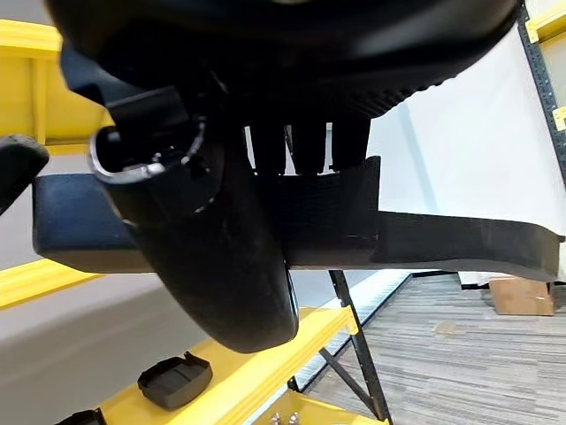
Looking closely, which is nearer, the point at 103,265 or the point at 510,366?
the point at 103,265

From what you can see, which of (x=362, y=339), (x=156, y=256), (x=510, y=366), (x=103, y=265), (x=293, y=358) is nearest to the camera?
(x=156, y=256)

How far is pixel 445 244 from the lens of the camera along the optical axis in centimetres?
9.6

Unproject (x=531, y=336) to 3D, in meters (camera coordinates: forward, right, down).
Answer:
(1.330, 1.257, 0.587)

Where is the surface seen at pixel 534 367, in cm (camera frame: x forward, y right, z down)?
(114.4, 109.8, 63.9)

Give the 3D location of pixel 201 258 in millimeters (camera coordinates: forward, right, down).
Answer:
(60, -18, 9)

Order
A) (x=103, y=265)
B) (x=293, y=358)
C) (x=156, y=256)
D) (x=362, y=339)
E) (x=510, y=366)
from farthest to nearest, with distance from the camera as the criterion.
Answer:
(x=510, y=366) > (x=362, y=339) > (x=293, y=358) > (x=103, y=265) > (x=156, y=256)

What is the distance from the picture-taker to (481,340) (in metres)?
1.44

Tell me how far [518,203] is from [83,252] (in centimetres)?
186.7

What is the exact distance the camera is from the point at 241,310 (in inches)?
2.84

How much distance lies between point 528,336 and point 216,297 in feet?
6.20

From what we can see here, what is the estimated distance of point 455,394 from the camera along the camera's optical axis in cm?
116.7

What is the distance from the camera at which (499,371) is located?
1199mm

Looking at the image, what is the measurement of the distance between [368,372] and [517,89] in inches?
62.61

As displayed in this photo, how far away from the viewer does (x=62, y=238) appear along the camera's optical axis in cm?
8.7

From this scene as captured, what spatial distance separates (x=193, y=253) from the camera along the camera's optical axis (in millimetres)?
59

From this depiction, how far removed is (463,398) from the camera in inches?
44.33

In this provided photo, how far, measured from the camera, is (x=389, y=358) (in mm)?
1548

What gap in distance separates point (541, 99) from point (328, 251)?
61.54 inches

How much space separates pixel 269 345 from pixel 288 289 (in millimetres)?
22

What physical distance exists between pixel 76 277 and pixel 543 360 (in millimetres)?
1726

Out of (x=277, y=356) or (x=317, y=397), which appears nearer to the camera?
(x=277, y=356)
